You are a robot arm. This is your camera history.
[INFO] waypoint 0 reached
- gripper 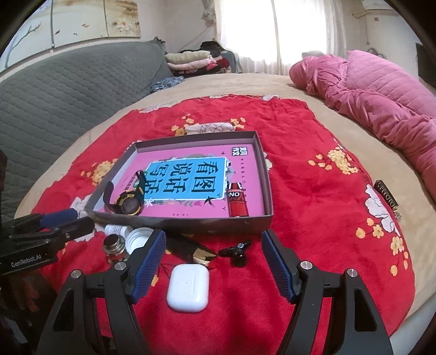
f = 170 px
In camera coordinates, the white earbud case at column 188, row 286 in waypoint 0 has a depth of 15.2 cm.
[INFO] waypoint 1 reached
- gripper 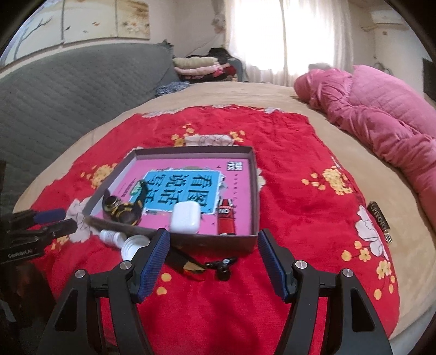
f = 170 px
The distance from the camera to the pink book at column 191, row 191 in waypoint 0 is 27.3 cm.
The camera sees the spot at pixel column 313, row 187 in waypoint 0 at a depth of 25.5 cm.
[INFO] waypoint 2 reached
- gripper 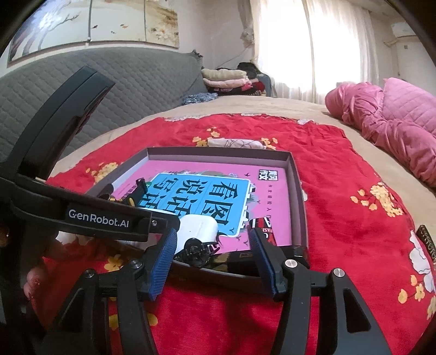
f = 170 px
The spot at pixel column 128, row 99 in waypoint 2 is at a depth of 84.2 cm.
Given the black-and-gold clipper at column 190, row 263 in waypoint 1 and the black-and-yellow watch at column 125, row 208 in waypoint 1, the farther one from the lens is the black-and-yellow watch.
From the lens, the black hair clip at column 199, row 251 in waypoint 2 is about 11.9 cm away.
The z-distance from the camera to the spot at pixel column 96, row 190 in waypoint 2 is 23.7 cm.
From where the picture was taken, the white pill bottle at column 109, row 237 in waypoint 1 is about 22.0 cm away.
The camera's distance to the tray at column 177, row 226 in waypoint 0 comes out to 20.8 cm.
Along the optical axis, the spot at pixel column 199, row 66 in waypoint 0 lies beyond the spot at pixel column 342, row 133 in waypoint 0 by 112.8 cm.
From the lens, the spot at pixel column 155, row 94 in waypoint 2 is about 104.1 cm away.
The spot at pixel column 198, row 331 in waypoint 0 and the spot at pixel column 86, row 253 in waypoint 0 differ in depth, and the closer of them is the spot at pixel column 198, row 331 in waypoint 0.
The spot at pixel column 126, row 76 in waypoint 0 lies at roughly 94.7 cm from the camera.
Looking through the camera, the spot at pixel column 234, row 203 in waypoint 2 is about 21.6 cm away.
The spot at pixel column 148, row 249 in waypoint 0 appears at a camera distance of 8.8 cm.
